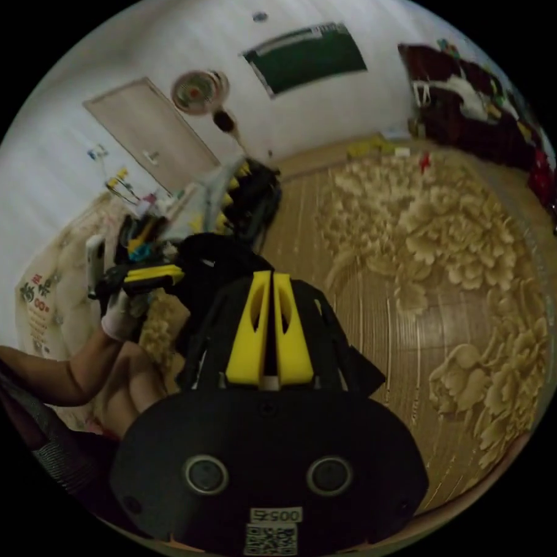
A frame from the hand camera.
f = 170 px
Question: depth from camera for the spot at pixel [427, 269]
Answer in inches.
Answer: 11 inches.

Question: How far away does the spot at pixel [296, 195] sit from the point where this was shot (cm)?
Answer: 59 centimetres.

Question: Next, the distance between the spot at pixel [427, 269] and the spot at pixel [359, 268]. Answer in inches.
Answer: 6 inches.

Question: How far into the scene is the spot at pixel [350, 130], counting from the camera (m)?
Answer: 1.54 metres.

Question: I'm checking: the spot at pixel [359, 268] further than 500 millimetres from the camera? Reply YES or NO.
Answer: NO.

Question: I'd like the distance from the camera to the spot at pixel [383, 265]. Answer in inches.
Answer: 13 inches.

